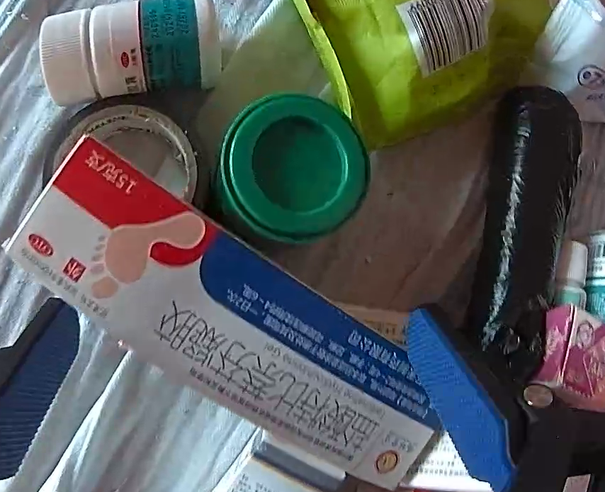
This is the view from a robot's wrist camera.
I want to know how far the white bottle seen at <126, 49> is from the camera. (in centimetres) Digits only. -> 11.5
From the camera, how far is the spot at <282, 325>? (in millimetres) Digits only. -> 117
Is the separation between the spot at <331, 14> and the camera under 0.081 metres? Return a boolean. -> False
